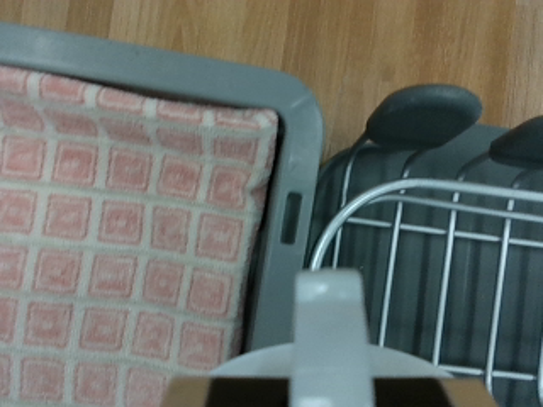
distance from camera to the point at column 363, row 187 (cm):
30.3
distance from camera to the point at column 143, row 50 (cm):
20.5
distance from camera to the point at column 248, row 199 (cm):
21.9
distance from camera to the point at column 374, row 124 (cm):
22.2
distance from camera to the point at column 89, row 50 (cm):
20.3
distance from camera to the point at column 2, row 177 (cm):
21.9
